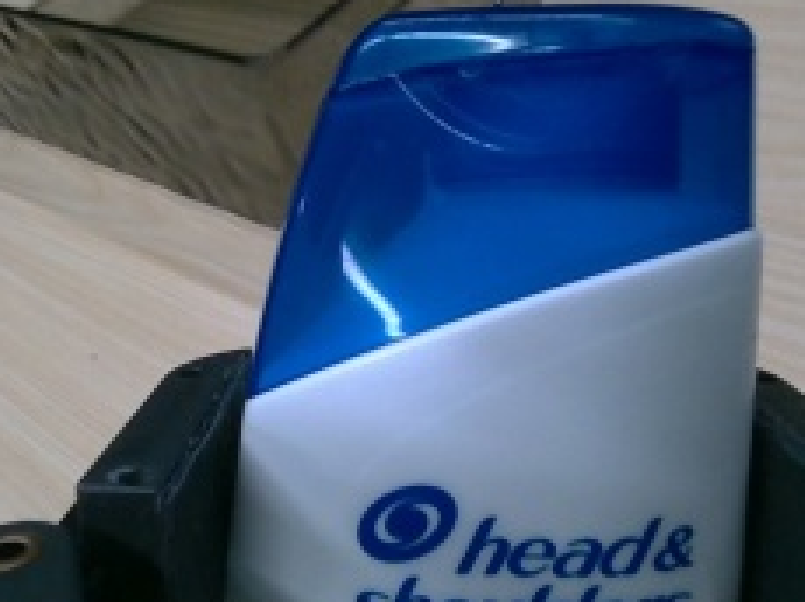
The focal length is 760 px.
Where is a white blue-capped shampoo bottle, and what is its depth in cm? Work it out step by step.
Position in the image: (488, 561)
Edges: (258, 372), (750, 407)
Size in pixels = sqrt((750 - 258)**2 + (407 - 372)**2) = 493 px
Actual size ~ 5.1 cm
Depth = focal length * actual size / size in pixels = 760 * 5.1 / 493 = 7.9 cm
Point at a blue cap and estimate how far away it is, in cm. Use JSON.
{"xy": [530, 162], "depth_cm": 7.7}
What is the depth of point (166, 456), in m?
0.072
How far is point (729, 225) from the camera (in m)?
0.075
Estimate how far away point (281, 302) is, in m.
0.082
